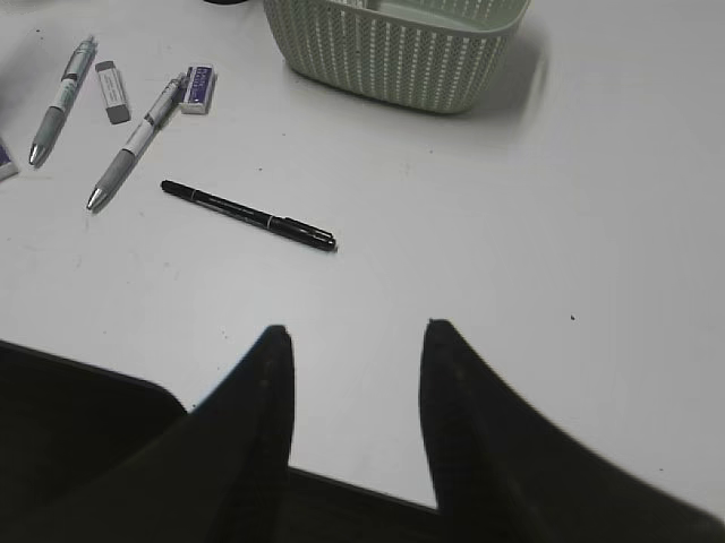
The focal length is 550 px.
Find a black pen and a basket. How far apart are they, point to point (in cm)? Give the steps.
Black pen: at (247, 216), depth ≈ 38.7 cm
Basket: at (397, 51), depth ≈ 39.6 cm
Difference in the image plane ≈ 15.8 cm
Depth difference = 39.6 - 38.7 = 0.9 cm
Total distance = √(difference in the image plane² + depth difference²) = √(15.8² + 0.9²) = 15.8 cm
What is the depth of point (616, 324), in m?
0.353
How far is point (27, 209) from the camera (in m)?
0.396
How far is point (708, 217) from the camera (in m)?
0.396
